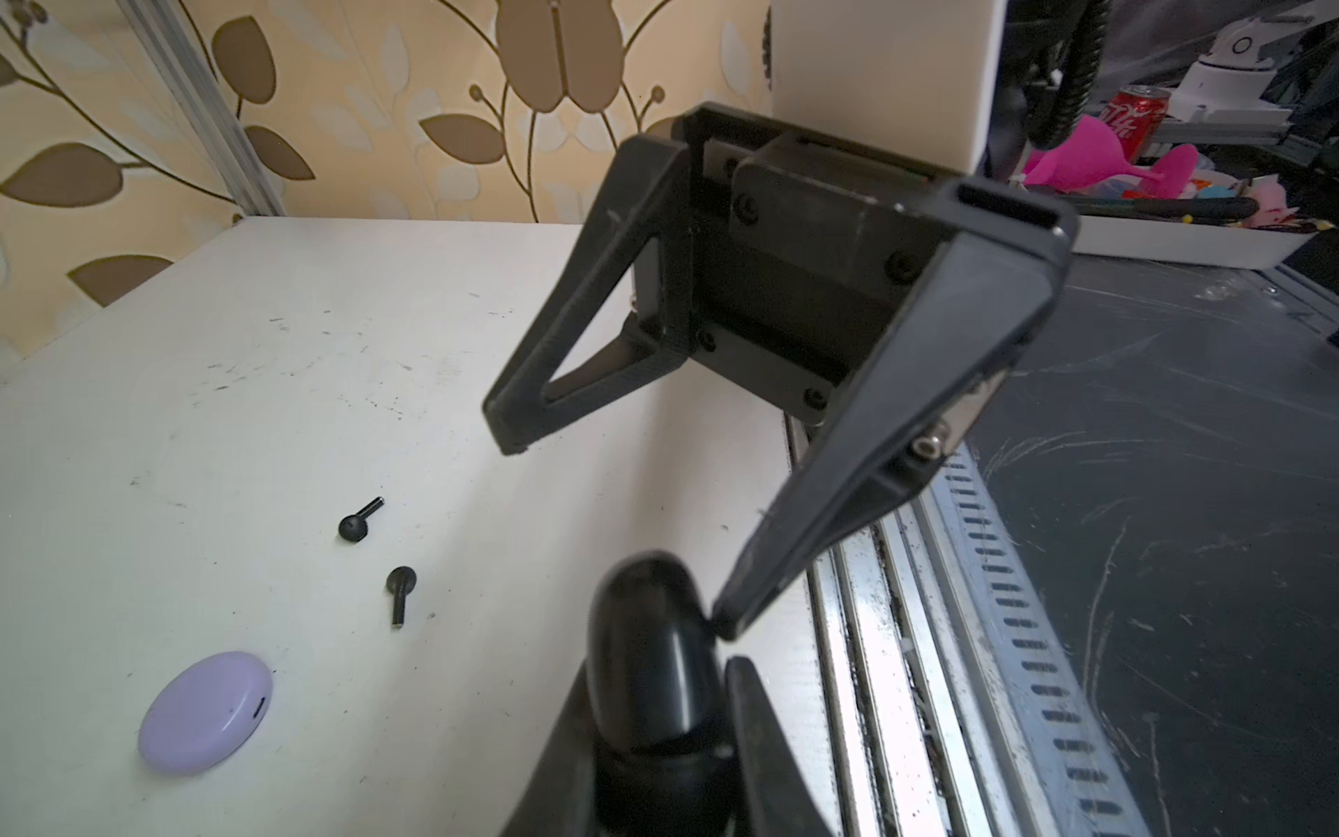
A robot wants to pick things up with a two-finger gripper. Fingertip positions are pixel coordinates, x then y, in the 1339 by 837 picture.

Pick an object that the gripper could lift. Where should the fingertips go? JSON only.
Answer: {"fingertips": [[148, 804], [279, 640]]}

